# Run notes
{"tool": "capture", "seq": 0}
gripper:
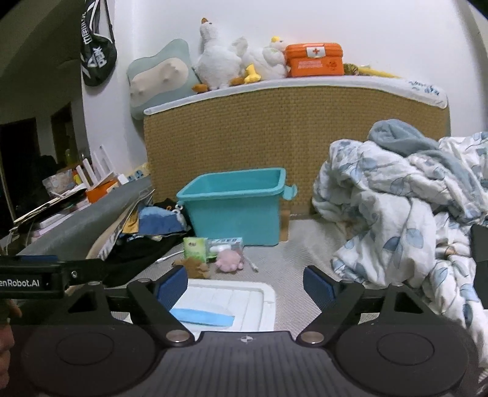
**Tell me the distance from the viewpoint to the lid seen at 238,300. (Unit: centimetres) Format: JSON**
{"answer_cm": 38.2}

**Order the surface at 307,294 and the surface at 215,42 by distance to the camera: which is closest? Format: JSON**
{"answer": "surface at 307,294"}

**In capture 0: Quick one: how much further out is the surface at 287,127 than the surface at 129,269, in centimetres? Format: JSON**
{"answer_cm": 18.0}

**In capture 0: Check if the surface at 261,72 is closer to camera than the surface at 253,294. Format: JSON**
{"answer": false}

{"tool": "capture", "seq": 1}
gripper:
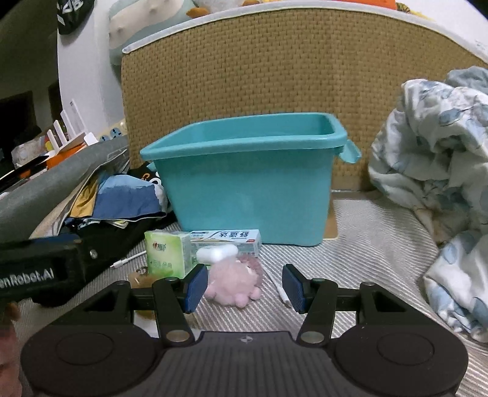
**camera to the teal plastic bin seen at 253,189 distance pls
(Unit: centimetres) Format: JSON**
{"answer_cm": 26.9}

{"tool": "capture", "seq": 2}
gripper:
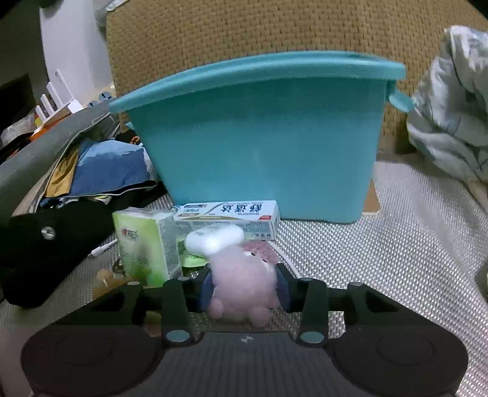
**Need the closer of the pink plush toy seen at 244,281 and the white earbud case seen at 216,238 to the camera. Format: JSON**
{"answer": "pink plush toy"}

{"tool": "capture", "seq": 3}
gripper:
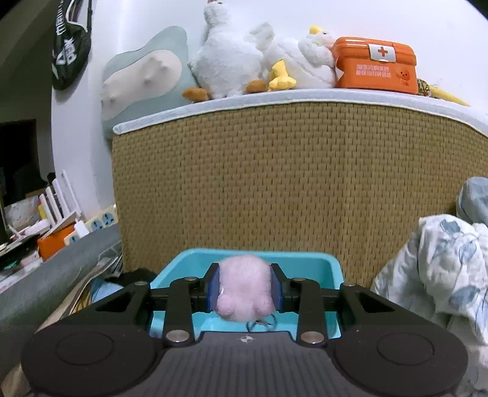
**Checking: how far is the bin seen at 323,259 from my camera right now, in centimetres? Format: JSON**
{"answer_cm": 32.4}

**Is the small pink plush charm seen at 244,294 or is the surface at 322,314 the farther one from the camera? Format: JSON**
{"answer": "small pink plush charm seen at 244,294"}

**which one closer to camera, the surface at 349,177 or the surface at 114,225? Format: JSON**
{"answer": "surface at 349,177"}

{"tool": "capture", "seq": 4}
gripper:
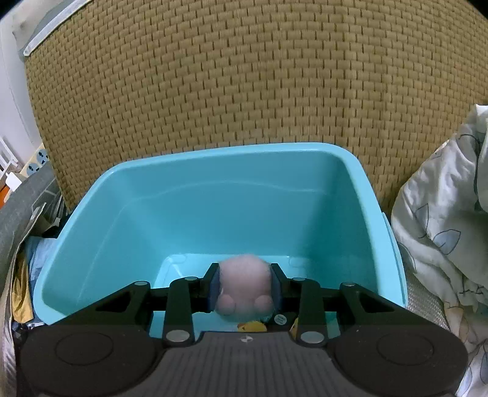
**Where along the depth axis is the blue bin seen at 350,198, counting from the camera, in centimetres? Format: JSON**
{"answer_cm": 15.0}

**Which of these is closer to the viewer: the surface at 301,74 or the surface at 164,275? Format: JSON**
{"answer": "surface at 301,74"}

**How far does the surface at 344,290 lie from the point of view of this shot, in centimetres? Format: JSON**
{"answer_cm": 8.1}

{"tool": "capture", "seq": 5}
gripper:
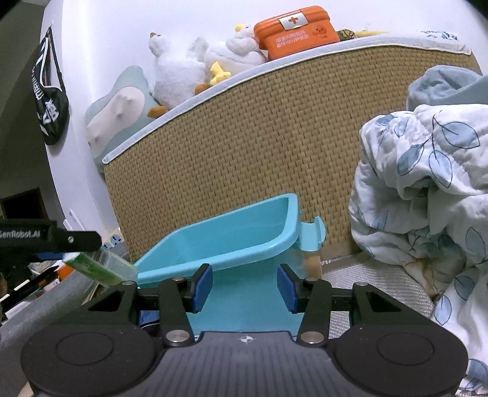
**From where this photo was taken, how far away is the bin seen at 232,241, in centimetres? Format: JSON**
{"answer_cm": 41.4}

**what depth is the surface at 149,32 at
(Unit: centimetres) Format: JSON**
{"answer_cm": 56.9}

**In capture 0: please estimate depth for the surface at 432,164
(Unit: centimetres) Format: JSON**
{"answer_cm": 29.0}

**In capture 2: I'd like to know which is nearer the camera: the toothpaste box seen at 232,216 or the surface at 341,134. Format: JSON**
{"answer": "surface at 341,134"}

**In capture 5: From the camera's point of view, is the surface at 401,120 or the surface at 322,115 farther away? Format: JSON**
{"answer": "surface at 322,115"}

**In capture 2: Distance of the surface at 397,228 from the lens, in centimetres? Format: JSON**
{"answer_cm": 18.9}

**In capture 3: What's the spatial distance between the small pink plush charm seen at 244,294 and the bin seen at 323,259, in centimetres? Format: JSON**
{"answer_cm": 24.1}

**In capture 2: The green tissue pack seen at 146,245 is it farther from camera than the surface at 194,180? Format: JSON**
{"answer": false}

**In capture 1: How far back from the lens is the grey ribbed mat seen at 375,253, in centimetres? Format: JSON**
{"answer_cm": 25.8}

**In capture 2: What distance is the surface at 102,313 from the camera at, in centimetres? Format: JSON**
{"answer_cm": 6.0}

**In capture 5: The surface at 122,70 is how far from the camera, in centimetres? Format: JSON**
{"answer_cm": 63.3}

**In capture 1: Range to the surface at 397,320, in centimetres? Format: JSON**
{"answer_cm": 5.6}

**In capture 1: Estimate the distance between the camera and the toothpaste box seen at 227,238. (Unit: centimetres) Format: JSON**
{"answer_cm": 29.7}

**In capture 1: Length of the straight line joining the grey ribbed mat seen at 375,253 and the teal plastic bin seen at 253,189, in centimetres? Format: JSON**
{"answer_cm": 17.9}

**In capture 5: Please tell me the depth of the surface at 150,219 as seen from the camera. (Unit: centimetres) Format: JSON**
{"answer_cm": 57.0}

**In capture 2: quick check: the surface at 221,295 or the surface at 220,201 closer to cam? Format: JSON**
{"answer": "surface at 221,295"}

